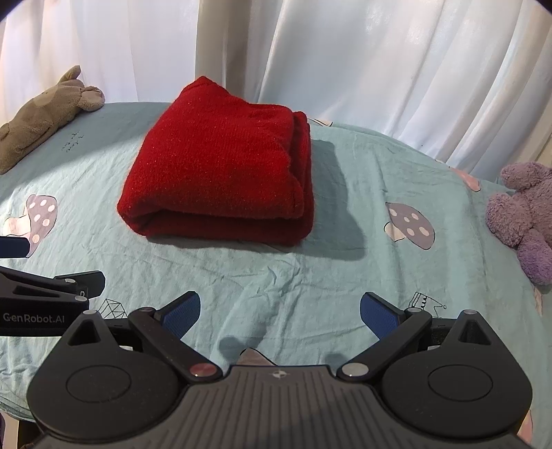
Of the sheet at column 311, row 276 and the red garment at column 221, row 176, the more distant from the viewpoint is the sheet.
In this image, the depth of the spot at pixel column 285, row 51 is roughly 17 inches.
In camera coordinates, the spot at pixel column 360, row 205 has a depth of 15 inches.
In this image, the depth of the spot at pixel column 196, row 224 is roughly 11 inches.
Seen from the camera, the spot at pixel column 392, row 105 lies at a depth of 20 inches.
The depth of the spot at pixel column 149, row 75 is 19 inches.
